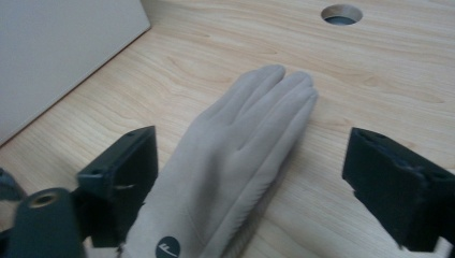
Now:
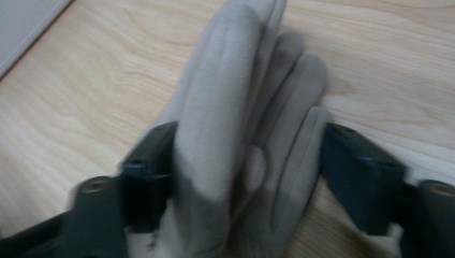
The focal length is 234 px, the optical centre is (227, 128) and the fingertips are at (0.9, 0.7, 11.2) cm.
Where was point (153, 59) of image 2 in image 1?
[192, 88]
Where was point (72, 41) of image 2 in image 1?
[128, 72]
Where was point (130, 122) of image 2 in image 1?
[179, 123]
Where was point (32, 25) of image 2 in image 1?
[98, 60]
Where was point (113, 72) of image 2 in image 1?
[163, 93]
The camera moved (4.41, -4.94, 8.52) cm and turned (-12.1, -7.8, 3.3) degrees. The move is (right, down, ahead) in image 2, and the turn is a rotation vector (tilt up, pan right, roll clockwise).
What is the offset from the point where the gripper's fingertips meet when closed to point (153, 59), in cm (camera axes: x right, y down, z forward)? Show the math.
Same point in image 1: (192, 88)
Lens distortion: small
With the camera's turn undone = (192, 88) rotated by (12.1, 7.8, -3.3) degrees = (219, 37)
Parallax in x = 219 - 153 = 66 px
Pixels from centre = 219 - 227 = -8 px
Depth = (focal length * move right - pixels from centre * move ahead) / parallax = (234 * 4.41 - (-8) * 8.52) / 66 = (1031.94 - (-68.16)) / 66 = 1100.1 / 66 = 16.7 cm
Right of the camera = (x - centre x) * depth / focal length = (153 - 227) * 16.7 / 234 = -5.3 cm
Down from the camera = (y - centre y) * depth / focal length = (59 - 128) * 16.7 / 234 = -4.9 cm
Offset = (right, down, depth) - fingertips = (-5.3, -4.9, 16.7) - (0.9, 0.7, 11.2) = (-6.2, -5.6, 5.5) cm
Between the fingers? no
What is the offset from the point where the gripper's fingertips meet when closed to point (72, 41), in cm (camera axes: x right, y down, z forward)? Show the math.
Same point in image 1: (128, 72)
Lens distortion: small
With the camera's turn undone = (128, 72) rotated by (12.1, 7.8, -3.3) degrees = (154, 26)
Parallax in x = 154 - 72 = 82 px
Pixels from centre = 154 - 227 = -73 px
Depth = (focal length * move right - pixels from centre * move ahead) / parallax = (234 * 4.41 - (-73) * 8.52) / 82 = (1031.94 - (-621.96)) / 82 = 1653.9 / 82 = 20.2 cm
Right of the camera: about -13.5 cm
Down from the camera: about -7.6 cm
Offset = (right, down, depth) - fingertips = (-13.5, -7.6, 20.2) - (0.9, 0.7, 11.2) = (-14.4, -8.3, 9.0) cm
Between the fingers? no
